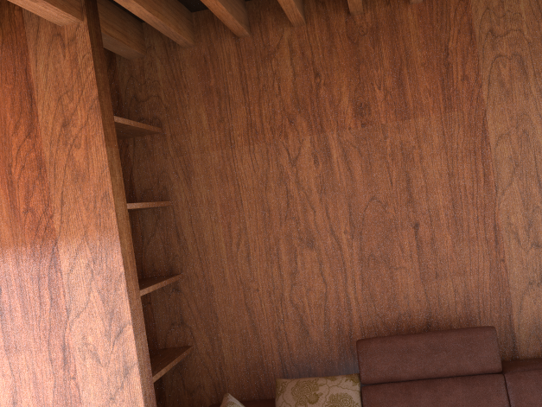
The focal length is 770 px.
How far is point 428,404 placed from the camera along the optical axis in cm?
343

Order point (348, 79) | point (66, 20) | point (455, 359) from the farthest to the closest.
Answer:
point (348, 79), point (455, 359), point (66, 20)

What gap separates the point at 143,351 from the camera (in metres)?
3.18

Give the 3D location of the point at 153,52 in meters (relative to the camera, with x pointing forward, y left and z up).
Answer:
(3.93, 0.60, 0.78)

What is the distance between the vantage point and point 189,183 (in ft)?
12.9

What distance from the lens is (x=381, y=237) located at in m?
3.78

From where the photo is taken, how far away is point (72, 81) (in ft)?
10.2

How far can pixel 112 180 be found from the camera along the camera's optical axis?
10.2ft

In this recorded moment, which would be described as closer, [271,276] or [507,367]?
[507,367]

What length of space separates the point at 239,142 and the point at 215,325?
94 centimetres

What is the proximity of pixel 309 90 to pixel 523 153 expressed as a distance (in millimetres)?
1049

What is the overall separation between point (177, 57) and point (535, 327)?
7.19 ft

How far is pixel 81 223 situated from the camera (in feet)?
10.3

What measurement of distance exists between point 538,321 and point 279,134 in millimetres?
1525

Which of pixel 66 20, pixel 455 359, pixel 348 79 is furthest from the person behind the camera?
pixel 348 79

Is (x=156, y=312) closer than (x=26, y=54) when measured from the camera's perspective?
No

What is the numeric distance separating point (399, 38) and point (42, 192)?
1832mm

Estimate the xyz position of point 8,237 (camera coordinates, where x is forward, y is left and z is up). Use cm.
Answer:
(318, 111, -14)

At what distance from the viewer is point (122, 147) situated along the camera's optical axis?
3.97 meters

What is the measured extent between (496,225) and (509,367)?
26.2 inches

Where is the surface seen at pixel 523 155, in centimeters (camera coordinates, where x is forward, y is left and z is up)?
(367, -118, 22)

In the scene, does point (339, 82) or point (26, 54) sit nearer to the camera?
point (26, 54)

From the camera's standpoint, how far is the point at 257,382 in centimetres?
389
